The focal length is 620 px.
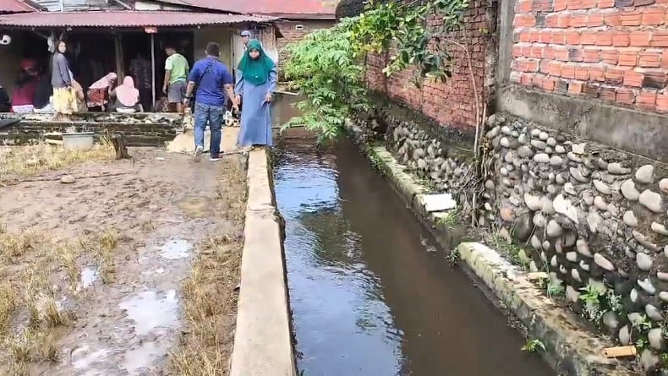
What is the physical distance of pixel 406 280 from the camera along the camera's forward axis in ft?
18.8

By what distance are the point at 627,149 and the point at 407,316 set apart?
2132 millimetres

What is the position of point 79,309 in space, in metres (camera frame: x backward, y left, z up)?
(-4.12, 1.70, -0.81)

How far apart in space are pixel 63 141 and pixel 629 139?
8424mm

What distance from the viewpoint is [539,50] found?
518 centimetres

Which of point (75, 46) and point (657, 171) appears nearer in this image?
point (657, 171)

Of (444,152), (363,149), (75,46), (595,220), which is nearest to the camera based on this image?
(595,220)

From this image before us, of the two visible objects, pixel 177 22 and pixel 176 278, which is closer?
pixel 176 278

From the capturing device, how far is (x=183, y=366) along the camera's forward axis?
3.30 meters

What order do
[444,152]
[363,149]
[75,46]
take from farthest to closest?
[75,46], [363,149], [444,152]

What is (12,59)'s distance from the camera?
45.1ft

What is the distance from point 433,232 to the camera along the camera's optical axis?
6715mm

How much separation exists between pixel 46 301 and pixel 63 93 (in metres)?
8.90

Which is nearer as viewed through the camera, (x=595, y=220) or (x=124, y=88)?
(x=595, y=220)

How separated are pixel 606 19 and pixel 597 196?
1.17 meters

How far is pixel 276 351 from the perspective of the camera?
3.18m

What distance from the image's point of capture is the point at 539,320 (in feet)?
13.9

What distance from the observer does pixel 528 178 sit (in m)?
5.23

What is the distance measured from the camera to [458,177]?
22.5 ft

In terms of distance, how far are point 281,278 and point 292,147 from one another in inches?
314

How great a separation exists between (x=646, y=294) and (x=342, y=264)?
3097 mm

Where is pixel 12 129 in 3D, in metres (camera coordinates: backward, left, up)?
(-11.41, 5.93, 1.08)

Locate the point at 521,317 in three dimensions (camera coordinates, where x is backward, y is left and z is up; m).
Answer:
(-4.51, -1.36, -0.94)
